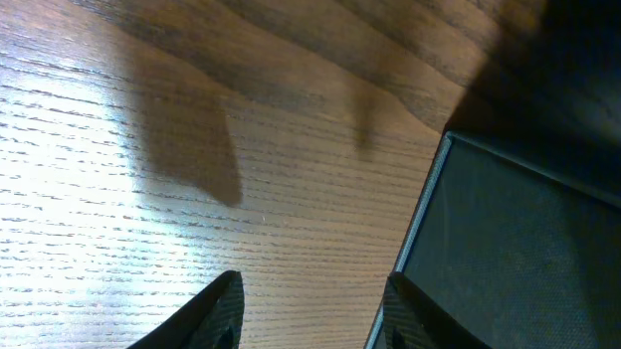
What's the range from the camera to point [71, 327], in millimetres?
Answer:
111
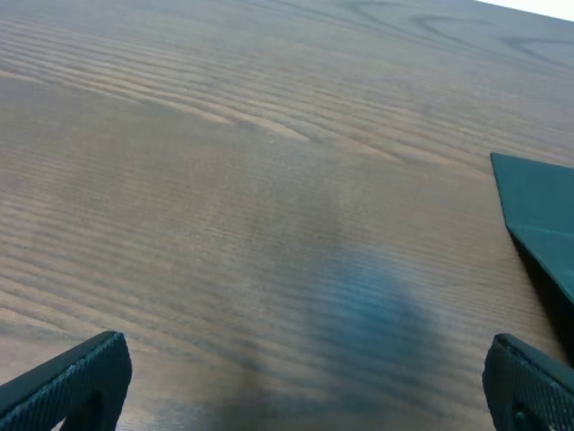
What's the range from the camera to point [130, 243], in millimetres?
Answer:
236
